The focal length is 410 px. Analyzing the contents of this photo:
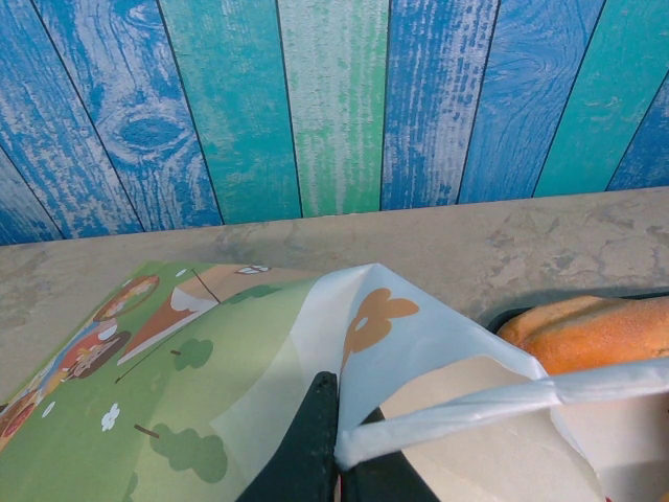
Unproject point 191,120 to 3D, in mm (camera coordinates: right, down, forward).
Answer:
(-142, -128, 398)

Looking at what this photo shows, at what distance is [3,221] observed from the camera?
18.01 inches

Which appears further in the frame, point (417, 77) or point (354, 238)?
point (354, 238)

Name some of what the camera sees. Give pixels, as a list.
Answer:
- bag (418, 335)
- handle (491, 403)

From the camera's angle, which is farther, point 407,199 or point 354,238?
point 407,199

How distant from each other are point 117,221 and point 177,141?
0.443 ft

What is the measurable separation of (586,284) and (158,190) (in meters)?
0.455

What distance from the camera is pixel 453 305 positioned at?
383mm

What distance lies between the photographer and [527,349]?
1.006ft

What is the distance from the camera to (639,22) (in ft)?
1.206

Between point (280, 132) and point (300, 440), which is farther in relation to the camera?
point (280, 132)

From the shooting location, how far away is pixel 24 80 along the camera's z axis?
14.05 inches

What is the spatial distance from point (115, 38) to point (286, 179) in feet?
0.660

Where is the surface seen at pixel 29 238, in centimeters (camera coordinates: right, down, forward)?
(-36.4, -1.5, 47.9)

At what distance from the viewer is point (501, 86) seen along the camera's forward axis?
401 mm

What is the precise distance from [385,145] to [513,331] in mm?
228

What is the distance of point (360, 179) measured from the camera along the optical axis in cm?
46.4

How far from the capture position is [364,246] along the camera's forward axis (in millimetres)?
439
